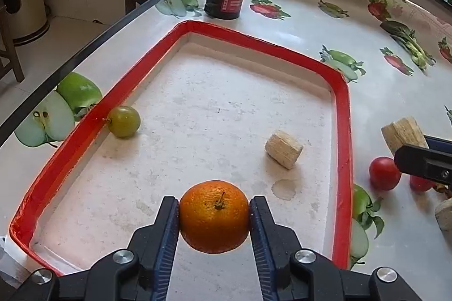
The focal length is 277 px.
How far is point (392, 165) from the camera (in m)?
0.220
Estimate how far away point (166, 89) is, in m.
0.272
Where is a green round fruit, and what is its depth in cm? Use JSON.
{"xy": [124, 121], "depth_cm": 21.2}
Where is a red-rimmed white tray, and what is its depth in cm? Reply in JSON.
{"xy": [341, 126], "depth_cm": 25.6}
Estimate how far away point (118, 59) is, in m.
0.276
